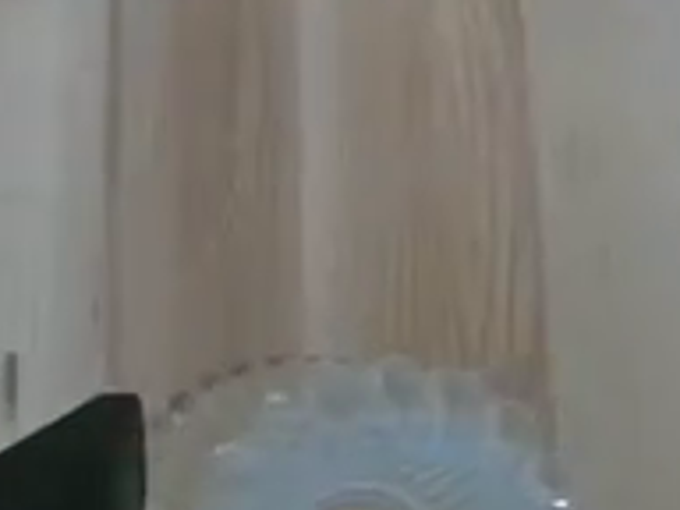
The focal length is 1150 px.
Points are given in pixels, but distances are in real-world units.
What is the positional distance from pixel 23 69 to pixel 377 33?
0.248 feet

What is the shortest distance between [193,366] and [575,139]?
0.096 meters

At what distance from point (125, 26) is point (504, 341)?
103 millimetres

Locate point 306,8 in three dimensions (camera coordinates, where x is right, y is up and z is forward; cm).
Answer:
(-0.7, 5.4, 25.1)

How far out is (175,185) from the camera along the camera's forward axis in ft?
0.770

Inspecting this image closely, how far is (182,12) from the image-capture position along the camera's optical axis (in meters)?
0.247

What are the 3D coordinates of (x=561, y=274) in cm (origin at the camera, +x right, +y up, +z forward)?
(4.6, -0.4, 23.9)

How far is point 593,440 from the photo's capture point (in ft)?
0.748

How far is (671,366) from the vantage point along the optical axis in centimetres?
23.6

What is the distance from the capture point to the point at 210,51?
0.245 meters

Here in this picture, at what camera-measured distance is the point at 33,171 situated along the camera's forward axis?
232 millimetres

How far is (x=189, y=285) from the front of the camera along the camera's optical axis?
22.8 cm

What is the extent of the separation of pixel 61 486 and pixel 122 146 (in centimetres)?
15.8

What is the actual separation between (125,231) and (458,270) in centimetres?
6.8

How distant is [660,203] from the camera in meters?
0.247

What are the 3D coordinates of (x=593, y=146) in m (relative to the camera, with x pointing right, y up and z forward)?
(0.055, 0.023, 0.249)

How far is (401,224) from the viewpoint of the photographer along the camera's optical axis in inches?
9.37

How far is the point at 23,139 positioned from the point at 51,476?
0.524 ft
